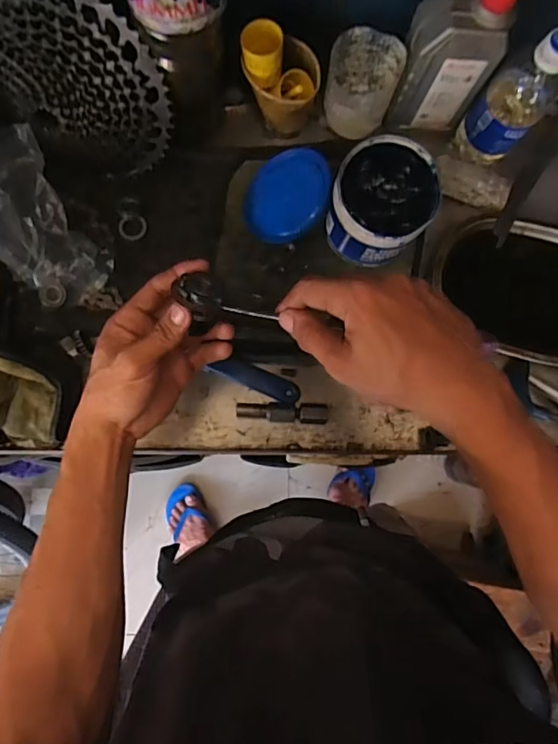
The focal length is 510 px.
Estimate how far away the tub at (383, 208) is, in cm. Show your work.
Edge pixels: (383, 134), (383, 264)
Physical size parallel to the image plane ≈ 13.4 cm
Apparent size = 264 - 134 = 130 px
Depth = focal length * physical size / apparent size = 510 * 13.4 / 130 = 52.6 cm
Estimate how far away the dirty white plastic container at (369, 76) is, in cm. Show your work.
Edge pixels: (378, 30), (340, 137)
Physical size parallel to the image plane ≈ 11.9 cm
Apparent size = sqrt((378 - 340)^2 + (137 - 30)^2) = 114 px
Depth = focal length * physical size / apparent size = 510 * 11.9 / 114 = 53.2 cm
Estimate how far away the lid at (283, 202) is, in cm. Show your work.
Edge pixels: (288, 149), (288, 243)
Physical size parallel to the image plane ≈ 10.0 cm
Apparent size = 243 - 149 = 94 px
Depth = focal length * physical size / apparent size = 510 * 10.0 / 94 = 54.3 cm
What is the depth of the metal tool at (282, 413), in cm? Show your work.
Edge pixels: (236, 412), (328, 414)
Physical size parallel to the image plane ≈ 9.6 cm
Apparent size = sqrt((328 - 236)^2 + (414 - 412)^2) = 92 px
Depth = focal length * physical size / apparent size = 510 * 9.6 / 92 = 53.2 cm
